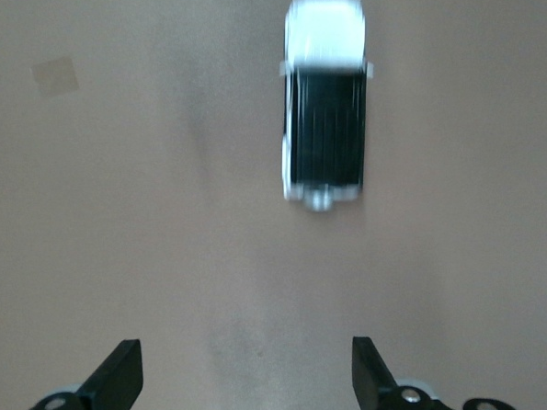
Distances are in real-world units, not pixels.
The distance of the spot at 374,104 from the spot at 290,341 is about 187 millimetres.
The spot at 324,279 sits 267 millimetres from the camera.
The segment joining the spot at 20,288 and the spot at 20,366 has a length of 64 millimetres.
From where the picture was taken, the spot at 374,104 is about 254 millimetres away.
The estimated distance from the spot at 13,47 to the spot at 160,225 is 162 millimetres.
